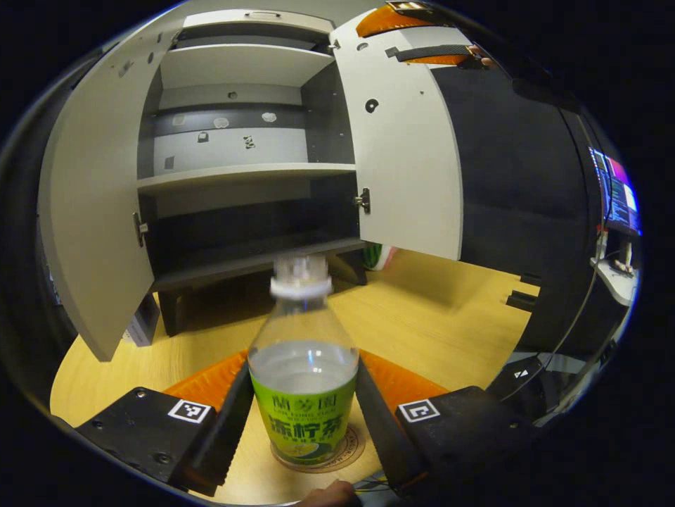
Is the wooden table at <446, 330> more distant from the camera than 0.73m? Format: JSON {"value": false}
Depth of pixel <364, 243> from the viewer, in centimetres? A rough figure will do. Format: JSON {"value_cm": 48}
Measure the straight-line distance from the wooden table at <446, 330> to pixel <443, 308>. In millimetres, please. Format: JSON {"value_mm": 74}
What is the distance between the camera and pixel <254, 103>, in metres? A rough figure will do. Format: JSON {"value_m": 0.54}
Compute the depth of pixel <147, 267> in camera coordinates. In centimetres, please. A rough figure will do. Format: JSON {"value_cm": 26}
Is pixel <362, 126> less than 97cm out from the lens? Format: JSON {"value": true}
